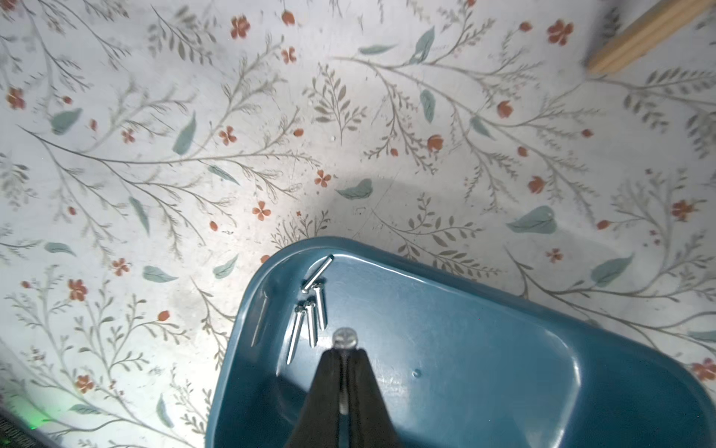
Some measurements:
I need the distance between the fingertips and the single screw at (344, 337). Reply in plain English. Answer: The distance from the fingertips to the single screw at (344, 337) is 0.9 cm.
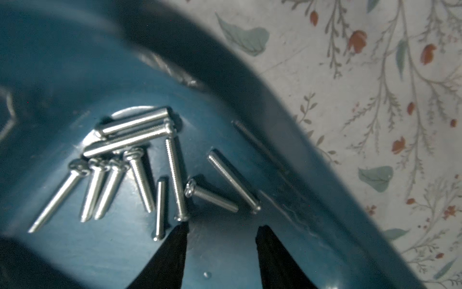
I need the distance between the fingertips and the screws at (139, 170). Reply in plain English. Answer: The distance from the fingertips to the screws at (139, 170) is 5.9 cm.
